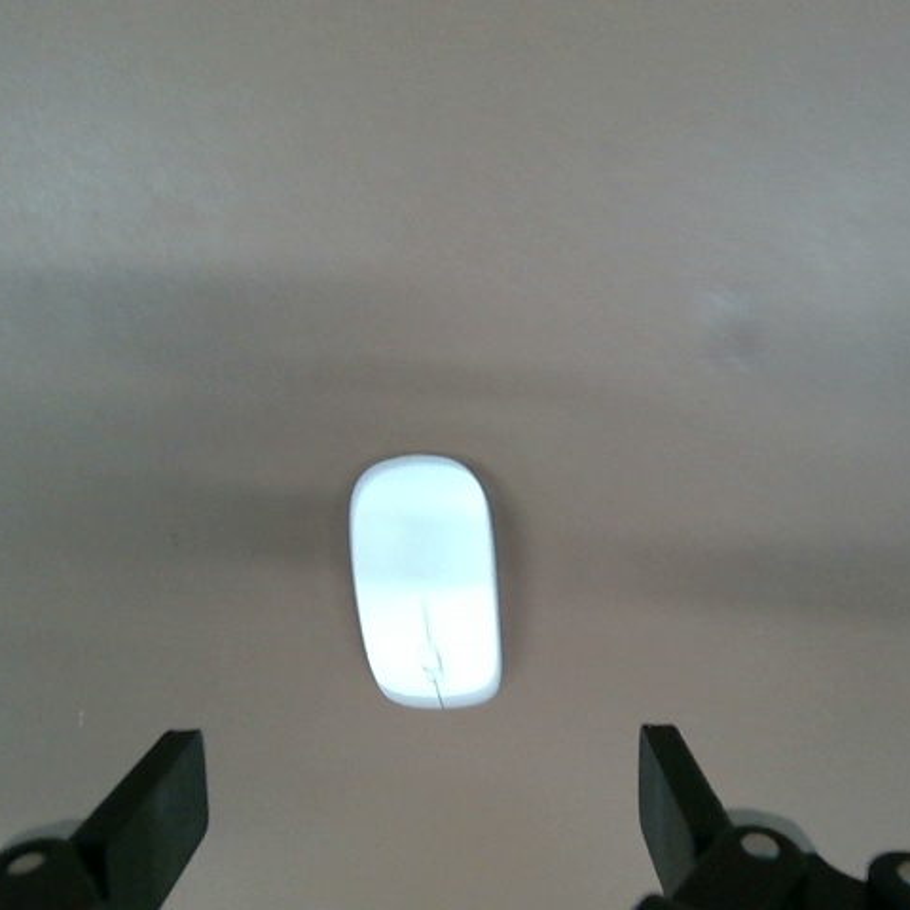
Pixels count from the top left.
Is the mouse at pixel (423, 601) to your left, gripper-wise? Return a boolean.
True
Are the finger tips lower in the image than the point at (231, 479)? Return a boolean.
True.
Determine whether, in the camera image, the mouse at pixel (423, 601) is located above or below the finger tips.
The mouse at pixel (423, 601) appears above the finger tips in the camera image.
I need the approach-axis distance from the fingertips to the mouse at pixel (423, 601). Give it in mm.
152 mm from the fingertips.
